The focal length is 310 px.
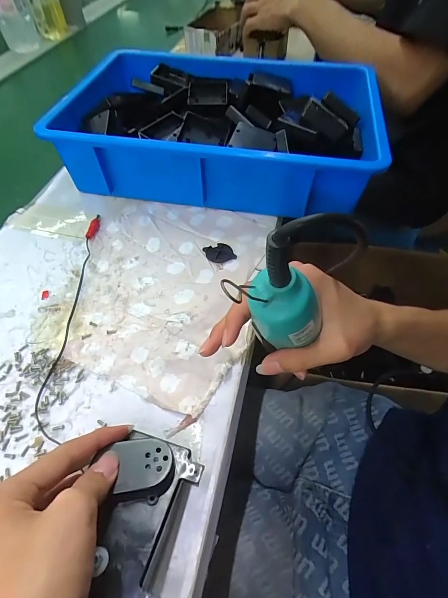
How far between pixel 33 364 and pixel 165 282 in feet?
0.501

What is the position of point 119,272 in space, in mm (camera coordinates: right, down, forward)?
(-121, -31, 366)

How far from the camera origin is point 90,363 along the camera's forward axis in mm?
299

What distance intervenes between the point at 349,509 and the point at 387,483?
0.062m

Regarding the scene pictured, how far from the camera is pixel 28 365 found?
30.1 centimetres

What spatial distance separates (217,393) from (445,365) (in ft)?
0.790

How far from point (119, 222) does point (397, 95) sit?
1.572 feet

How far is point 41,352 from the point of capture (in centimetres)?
30.8

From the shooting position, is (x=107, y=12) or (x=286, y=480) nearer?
(x=286, y=480)

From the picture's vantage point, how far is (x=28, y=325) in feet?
1.074

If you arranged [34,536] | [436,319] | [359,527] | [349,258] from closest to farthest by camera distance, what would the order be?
[34,536] → [436,319] → [359,527] → [349,258]

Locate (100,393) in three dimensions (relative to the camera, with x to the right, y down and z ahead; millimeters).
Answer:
(-113, 86, 286)

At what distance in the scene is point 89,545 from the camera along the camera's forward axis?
14.2 cm

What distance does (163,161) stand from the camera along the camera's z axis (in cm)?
36.7

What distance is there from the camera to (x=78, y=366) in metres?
0.300

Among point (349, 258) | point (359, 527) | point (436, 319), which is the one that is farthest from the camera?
point (349, 258)

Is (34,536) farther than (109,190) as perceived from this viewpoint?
No

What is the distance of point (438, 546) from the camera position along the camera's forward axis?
298 mm

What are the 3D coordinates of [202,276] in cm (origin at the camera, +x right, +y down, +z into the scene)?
(-2.4, -2.5, 35.9)

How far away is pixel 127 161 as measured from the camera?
381 mm

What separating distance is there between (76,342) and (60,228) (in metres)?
0.180

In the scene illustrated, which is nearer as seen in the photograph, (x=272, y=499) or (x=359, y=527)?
(x=359, y=527)

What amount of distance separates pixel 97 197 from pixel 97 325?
0.215 m
